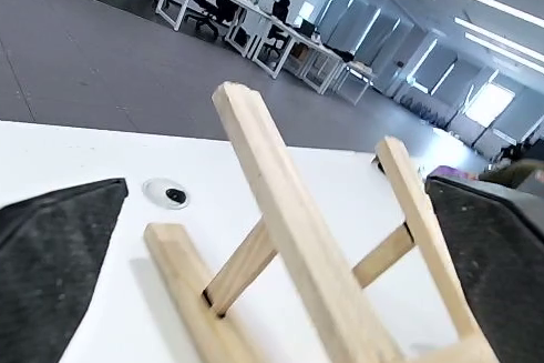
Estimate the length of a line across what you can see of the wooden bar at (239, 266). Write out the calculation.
Actual size ≈ 2.5 cm
Endpoints: (229, 258), (254, 278)
Size in the image = √((254 − 229)² + (278 − 258)²) = 32 px
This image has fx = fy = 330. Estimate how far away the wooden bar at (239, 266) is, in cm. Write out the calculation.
Depth = focal length × actual size ÷ size in the image = 330 × 2.5 ÷ 32 = 25.8 cm
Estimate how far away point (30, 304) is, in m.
0.062
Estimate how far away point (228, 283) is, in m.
0.253
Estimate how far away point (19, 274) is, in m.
0.060
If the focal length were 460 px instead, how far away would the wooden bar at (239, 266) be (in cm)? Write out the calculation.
Depth = focal length × actual size ÷ size in the image = 460 × 2.5 ÷ 32 = 35.9 cm
